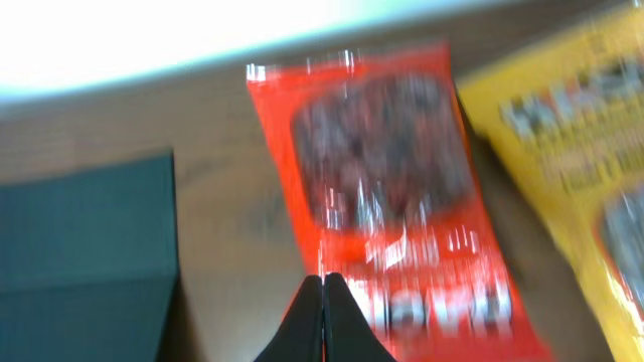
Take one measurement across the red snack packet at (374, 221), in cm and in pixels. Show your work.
Real span ≈ 8.6 cm
Edges: (299, 246), (477, 187)
Apparent span = sqrt((477 - 299)^2 + (246 - 187)^2) = 188 px
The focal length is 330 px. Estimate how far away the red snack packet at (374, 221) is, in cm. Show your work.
Depth = focal length * real span / apparent span = 330 * 8.6 / 188 = 15.1 cm
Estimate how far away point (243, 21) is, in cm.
20.5
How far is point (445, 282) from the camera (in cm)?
14.3
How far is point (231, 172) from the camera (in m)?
0.21
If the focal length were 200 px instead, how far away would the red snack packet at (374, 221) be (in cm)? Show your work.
Depth = focal length * real span / apparent span = 200 * 8.6 / 188 = 9.1 cm
